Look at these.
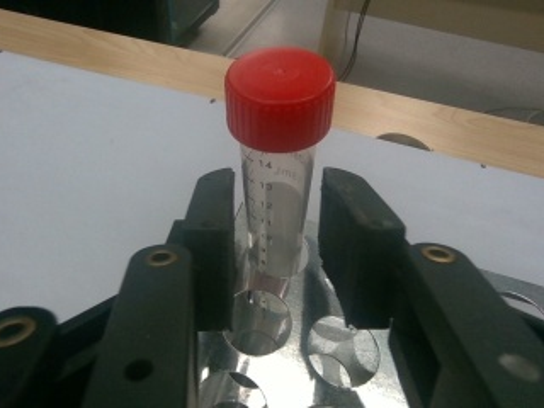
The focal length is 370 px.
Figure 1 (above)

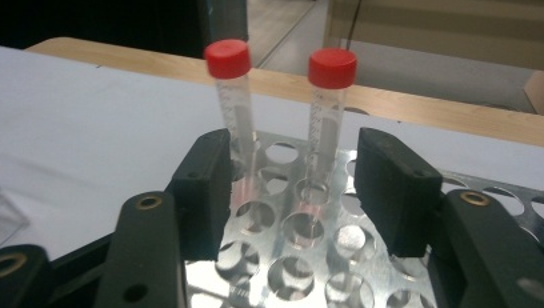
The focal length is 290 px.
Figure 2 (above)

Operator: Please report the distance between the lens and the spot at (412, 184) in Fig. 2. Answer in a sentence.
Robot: The photo places the spot at (412, 184) in Fig. 2 at a depth of 7.1 centimeters.
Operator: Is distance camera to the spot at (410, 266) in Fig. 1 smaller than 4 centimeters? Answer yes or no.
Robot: no
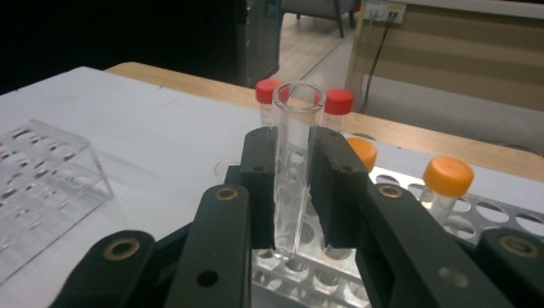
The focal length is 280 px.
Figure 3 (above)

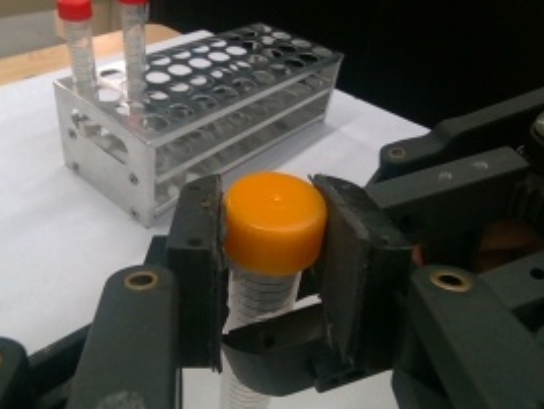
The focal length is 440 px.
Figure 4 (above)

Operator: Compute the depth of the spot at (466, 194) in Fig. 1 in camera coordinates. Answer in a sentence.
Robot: The range from the camera to the spot at (466, 194) in Fig. 1 is 24.5 centimeters.
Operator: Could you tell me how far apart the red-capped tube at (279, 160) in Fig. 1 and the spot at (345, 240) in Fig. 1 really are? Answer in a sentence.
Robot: A straight line from the red-capped tube at (279, 160) in Fig. 1 to the spot at (345, 240) in Fig. 1 would be 2.5 centimeters long.
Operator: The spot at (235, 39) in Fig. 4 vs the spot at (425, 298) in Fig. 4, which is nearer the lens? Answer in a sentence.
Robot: Of the spot at (425, 298) in Fig. 4 and the spot at (235, 39) in Fig. 4, the one nearer the lens is the spot at (425, 298) in Fig. 4.
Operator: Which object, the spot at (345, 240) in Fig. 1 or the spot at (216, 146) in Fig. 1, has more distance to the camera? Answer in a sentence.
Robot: Looking at the spot at (345, 240) in Fig. 1 and the spot at (216, 146) in Fig. 1, the one further back is the spot at (216, 146) in Fig. 1.
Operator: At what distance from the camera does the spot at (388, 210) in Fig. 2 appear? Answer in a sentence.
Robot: From the look of it, the spot at (388, 210) in Fig. 2 is 8.0 centimeters from the camera.
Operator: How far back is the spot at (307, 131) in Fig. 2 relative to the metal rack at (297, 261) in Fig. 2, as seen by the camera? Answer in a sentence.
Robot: Relative to the camera, the spot at (307, 131) in Fig. 2 is deeper than the metal rack at (297, 261) in Fig. 2 by 18.1 centimeters.
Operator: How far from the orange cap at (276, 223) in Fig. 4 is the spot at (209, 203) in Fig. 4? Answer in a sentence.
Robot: The Euclidean distance from the spot at (209, 203) in Fig. 4 to the orange cap at (276, 223) in Fig. 4 measures 1.5 centimeters.
